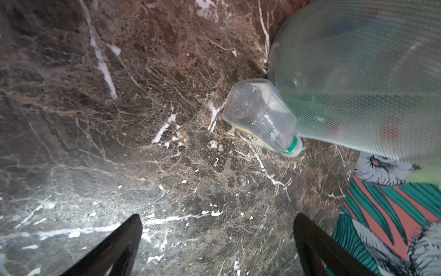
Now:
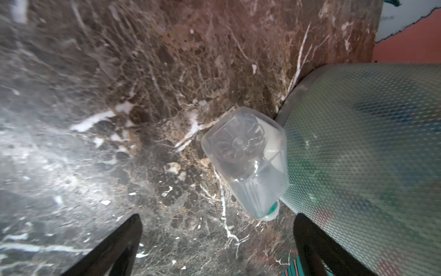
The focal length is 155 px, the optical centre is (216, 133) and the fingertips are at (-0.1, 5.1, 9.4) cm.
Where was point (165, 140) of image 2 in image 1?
[201, 128]
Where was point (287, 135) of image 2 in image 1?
[278, 83]
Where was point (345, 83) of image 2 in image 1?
[306, 23]
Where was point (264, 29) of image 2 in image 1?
[229, 24]
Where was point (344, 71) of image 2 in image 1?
[304, 13]
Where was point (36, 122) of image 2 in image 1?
[137, 146]
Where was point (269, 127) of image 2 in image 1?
[260, 84]
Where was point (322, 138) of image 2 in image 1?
[306, 71]
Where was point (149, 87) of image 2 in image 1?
[179, 100]
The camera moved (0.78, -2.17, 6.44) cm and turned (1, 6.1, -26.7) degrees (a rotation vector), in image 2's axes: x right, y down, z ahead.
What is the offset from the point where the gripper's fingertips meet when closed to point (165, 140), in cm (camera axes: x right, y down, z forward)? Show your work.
Match in image 1: (201, 128)
Lens distortion: small
Without the rotation = (201, 128) rotated by (-1, -6.1, 26.7) degrees = (188, 120)
Disparity in x = 188 - 165 = 23 px
Pixels from centre = 188 - 216 = -28 px
Depth = (focal length * move right - pixels from centre * move ahead) / disparity = (155 * 0.78 - (-28) * 6.44) / 23 = (120.9 - (-180.32)) / 23 = 301.22 / 23 = 13.1 cm
Right of the camera = (x - centre x) * depth / focal length = (165 - 216) * 13.1 / 155 = -4.3 cm
Down from the camera = (y - centre y) * depth / focal length = (140 - 133) * 13.1 / 155 = 0.6 cm
From the fingertips = (right, down, depth) - fingertips = (-4.3, 0.6, 13.1) - (-0.1, 5.1, 9.4) = (-4.2, -4.5, 3.7) cm
Is that point where the fingertips would close? no
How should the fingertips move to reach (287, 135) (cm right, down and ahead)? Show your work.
Match in image 1: (278, 83)
Lens distortion: small, but non-square pixels can throw off triangulation
Estimated depth: about 18.4 cm
Right of the camera = (x - centre x) * depth / focal length = (287 - 216) * 18.4 / 155 = 8.4 cm
Down from the camera = (y - centre y) * depth / focal length = (135 - 133) * 18.4 / 155 = 0.2 cm
From the fingertips = (right, down, depth) - fingertips = (8.4, 0.2, 18.4) - (-0.1, 5.1, 9.4) = (8.5, -4.9, 9.0) cm
Is that point where the fingertips would close? no
